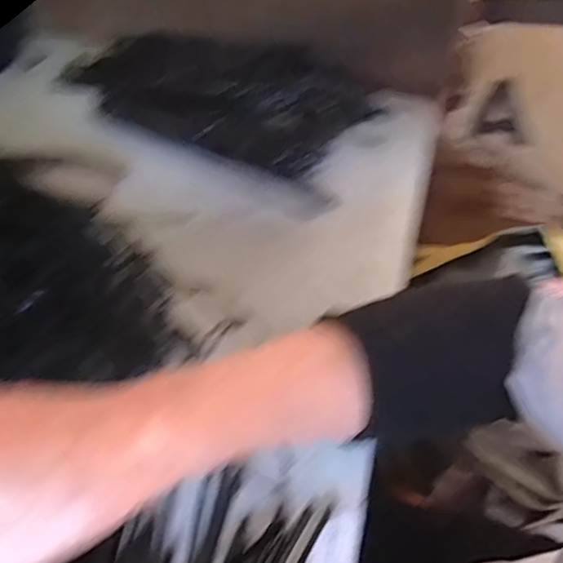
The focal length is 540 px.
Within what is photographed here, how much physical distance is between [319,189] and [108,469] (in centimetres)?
26.3

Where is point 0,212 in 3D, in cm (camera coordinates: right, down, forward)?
(-19.3, -4.7, 37.1)

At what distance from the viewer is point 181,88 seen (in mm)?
449

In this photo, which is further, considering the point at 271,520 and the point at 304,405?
the point at 271,520

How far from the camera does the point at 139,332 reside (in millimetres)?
327

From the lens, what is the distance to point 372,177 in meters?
0.409

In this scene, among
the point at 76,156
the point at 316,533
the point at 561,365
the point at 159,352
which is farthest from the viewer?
the point at 76,156

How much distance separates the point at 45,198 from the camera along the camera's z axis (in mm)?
386

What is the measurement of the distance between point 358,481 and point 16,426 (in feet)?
0.555

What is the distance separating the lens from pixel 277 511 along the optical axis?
0.276 meters

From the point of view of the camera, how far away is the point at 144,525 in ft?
0.886

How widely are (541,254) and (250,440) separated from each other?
18.98 inches

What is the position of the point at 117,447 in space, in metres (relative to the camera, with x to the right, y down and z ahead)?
(-0.063, 0.064, 0.206)

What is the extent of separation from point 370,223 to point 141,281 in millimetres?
165

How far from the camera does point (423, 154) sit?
1.388 ft

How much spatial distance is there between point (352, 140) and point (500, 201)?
0.555 m

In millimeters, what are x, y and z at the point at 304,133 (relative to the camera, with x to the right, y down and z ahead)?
(18, -117, 426)

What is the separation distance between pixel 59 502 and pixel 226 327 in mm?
157

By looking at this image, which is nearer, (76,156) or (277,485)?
(277,485)

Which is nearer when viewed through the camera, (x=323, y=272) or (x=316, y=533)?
(x=316, y=533)

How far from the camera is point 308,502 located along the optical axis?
0.914 feet

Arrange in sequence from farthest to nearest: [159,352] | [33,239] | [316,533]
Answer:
[33,239]
[159,352]
[316,533]

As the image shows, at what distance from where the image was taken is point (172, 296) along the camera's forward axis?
354mm
